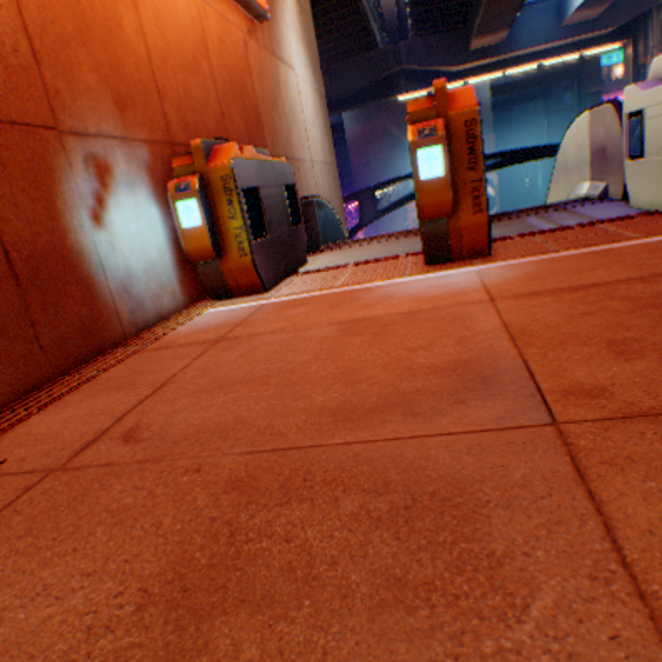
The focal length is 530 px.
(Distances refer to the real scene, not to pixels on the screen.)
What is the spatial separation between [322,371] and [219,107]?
469 centimetres

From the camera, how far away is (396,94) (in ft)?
129

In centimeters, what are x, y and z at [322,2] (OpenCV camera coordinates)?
(-45, -1537, 2711)

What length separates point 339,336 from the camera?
105 inches

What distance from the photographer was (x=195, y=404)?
6.75ft

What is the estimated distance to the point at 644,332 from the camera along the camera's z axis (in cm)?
192

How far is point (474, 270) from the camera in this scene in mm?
3708

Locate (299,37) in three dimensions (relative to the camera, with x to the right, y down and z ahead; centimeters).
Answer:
(-63, -552, 1083)

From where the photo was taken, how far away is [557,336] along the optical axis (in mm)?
2056

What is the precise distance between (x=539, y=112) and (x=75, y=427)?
281ft

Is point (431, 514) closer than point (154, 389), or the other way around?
point (431, 514)

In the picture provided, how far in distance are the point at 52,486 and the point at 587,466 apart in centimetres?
147

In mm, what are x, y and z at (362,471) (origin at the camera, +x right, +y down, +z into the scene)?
(78, 357, 1313)

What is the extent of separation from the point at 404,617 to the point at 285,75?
9654 mm

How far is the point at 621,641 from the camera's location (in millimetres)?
716

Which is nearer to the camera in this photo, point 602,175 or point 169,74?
point 169,74

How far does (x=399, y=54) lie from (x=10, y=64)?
38774 mm

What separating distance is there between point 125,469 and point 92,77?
10.2 ft

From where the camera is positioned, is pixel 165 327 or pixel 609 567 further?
pixel 165 327

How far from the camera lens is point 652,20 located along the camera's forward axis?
3493 cm

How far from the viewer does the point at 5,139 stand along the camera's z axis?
2.81 m

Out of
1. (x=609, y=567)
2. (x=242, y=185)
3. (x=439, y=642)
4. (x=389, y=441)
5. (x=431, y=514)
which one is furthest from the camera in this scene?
(x=242, y=185)

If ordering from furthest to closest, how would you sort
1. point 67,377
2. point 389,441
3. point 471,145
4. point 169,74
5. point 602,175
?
point 602,175 → point 169,74 → point 471,145 → point 67,377 → point 389,441
